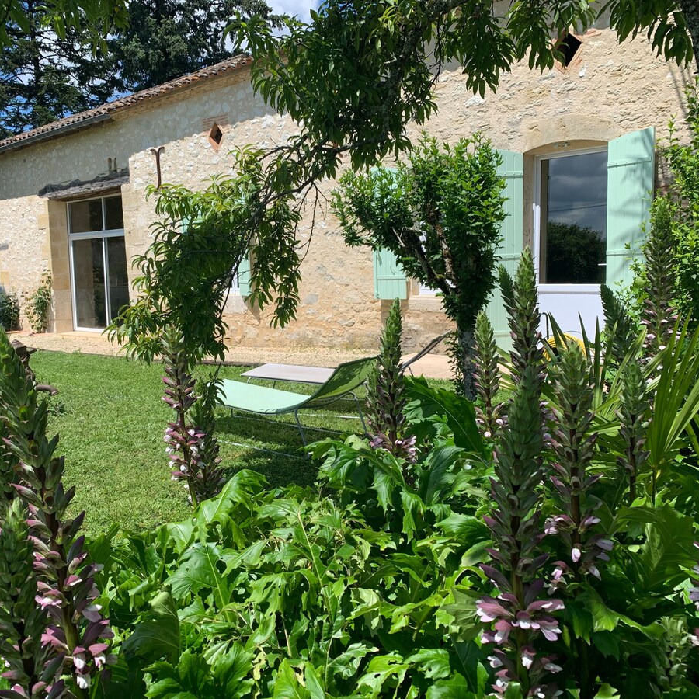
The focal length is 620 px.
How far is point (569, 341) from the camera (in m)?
1.854
